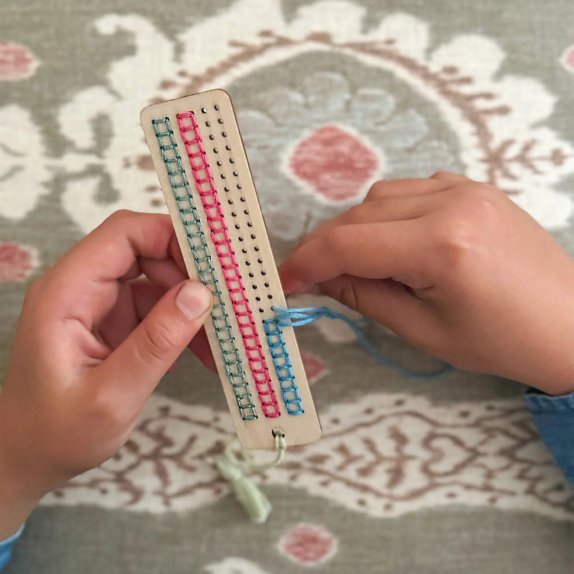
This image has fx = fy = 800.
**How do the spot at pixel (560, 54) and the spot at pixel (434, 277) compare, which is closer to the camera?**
The spot at pixel (434, 277).

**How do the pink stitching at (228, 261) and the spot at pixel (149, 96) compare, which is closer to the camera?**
The pink stitching at (228, 261).

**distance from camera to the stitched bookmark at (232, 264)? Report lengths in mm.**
Approximately 312 mm.

